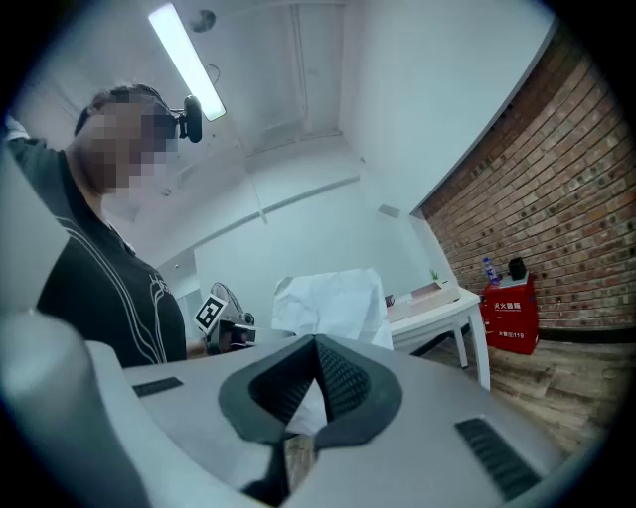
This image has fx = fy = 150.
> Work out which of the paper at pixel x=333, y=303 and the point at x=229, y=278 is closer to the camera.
The paper at pixel x=333, y=303
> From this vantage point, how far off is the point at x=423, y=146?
Roughly 85 cm
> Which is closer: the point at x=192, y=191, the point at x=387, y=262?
The point at x=387, y=262
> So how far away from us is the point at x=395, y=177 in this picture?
Roughly 133 cm
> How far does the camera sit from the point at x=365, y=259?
Roughly 145 cm
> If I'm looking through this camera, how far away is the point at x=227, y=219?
Roughly 157 cm
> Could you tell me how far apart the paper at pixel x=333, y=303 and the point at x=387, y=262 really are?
Roughly 136 cm
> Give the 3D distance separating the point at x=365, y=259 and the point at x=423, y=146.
Roughly 111 cm
